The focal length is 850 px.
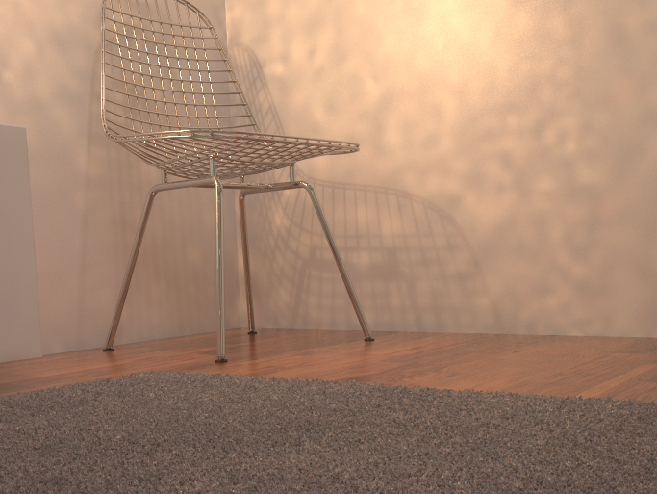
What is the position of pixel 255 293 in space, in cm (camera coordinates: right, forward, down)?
(-22, 253, 14)

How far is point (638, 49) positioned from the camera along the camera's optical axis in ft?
6.22

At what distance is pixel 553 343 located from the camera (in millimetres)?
1832

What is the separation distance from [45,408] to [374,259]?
128 cm

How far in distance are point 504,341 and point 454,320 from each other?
0.85ft

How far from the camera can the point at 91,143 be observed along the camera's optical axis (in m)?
2.15

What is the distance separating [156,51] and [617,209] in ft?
3.91

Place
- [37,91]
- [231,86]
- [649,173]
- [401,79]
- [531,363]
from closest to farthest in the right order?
[531,363] → [649,173] → [37,91] → [401,79] → [231,86]

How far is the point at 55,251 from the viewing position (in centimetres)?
204

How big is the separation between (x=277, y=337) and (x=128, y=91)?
0.74 metres

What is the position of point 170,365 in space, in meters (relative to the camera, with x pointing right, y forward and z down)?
(-0.32, 1.70, 0.24)

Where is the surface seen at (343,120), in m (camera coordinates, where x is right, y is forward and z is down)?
(0.04, 2.34, -0.34)

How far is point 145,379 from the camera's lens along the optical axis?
134cm

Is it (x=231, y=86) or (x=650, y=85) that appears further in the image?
(x=231, y=86)

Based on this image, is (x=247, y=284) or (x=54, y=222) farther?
(x=247, y=284)

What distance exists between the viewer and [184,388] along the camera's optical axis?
1.23 meters

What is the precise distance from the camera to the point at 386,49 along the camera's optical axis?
7.43 ft

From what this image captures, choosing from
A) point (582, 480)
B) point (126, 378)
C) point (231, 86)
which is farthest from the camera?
point (231, 86)

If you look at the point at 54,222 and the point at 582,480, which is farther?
the point at 54,222

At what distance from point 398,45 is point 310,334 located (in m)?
0.78

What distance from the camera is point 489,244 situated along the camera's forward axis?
6.88ft

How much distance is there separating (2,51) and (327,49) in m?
0.84

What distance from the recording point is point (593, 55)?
1.95 m
